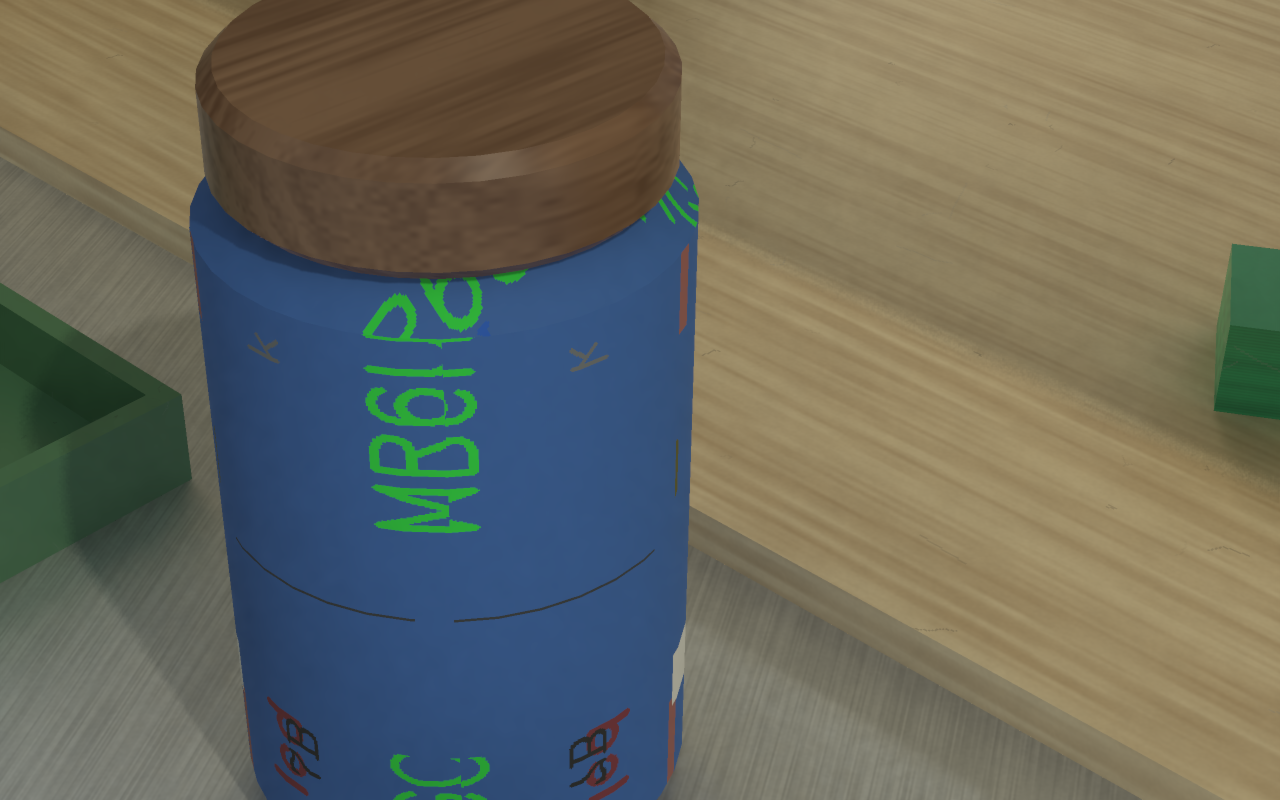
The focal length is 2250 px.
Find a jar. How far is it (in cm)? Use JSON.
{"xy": [451, 392], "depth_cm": 25.0}
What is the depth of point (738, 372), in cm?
39.1
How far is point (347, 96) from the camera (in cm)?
25.0
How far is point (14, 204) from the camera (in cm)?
45.2
